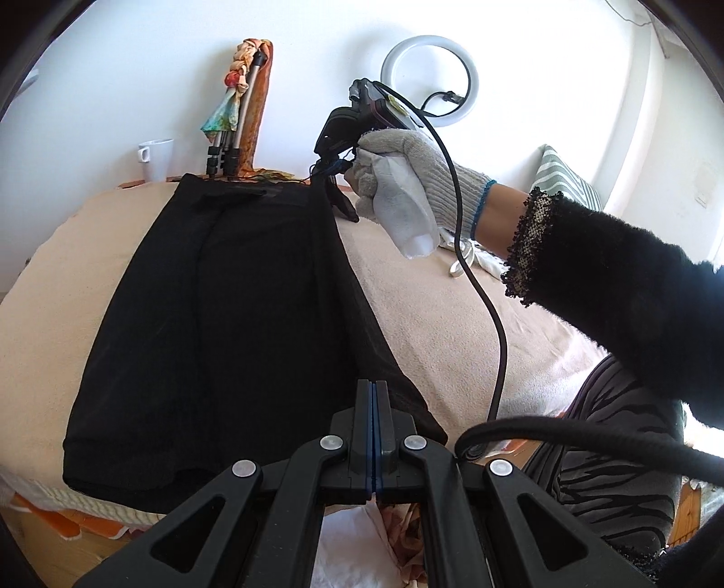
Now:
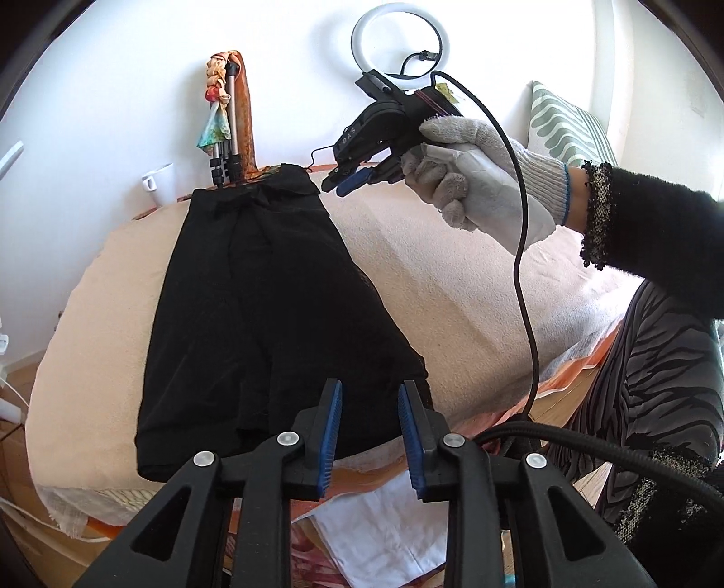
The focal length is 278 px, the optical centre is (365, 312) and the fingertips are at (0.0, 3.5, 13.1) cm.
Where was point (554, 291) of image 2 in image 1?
[525, 366]
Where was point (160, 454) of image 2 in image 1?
[90, 466]
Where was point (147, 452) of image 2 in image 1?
[76, 460]
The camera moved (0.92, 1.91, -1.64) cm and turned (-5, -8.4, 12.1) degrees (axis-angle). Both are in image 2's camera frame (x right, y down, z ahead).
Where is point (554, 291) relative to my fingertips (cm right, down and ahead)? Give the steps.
Match in image 1: (525, 366)
Lens distortion: too large to triangulate
Estimated depth ≈ 25.9 cm
Right of the camera ≈ 21.2 cm
Down from the camera ≈ -2.3 cm
Offset = (right, down, depth) - fingertips = (21.2, -2.3, 25.9) - (0.0, 3.5, 13.1) = (21.2, -5.8, 12.8) cm
If I closed now, would that point be between the fingertips? no
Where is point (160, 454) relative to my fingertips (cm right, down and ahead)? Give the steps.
Match in image 1: (90, 466)
Lens distortion: too large to triangulate
Estimated depth ≈ 12.4 cm
Right of the camera ≈ -13.1 cm
Down from the camera ≈ 9.1 cm
Offset = (right, down, depth) - fingertips = (-13.1, 9.1, 12.4) - (0.0, 3.5, 13.1) = (-13.1, 5.6, -0.7) cm
If I closed now, would that point be between the fingertips? no
